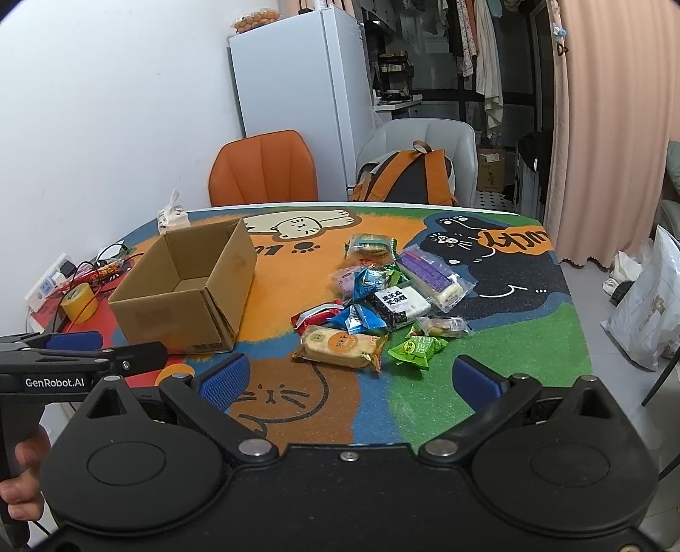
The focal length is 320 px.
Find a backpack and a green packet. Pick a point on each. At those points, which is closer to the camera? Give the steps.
Backpack: at (414, 175), depth ≈ 95.5 cm
Green packet: at (416, 349), depth ≈ 31.0 cm
Depths: 31.0 < 95.5
Closer to the camera: green packet
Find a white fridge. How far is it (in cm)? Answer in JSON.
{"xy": [298, 68], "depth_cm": 112.6}
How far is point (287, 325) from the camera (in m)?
0.406
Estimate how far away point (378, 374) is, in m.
0.321
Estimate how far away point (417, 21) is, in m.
2.518
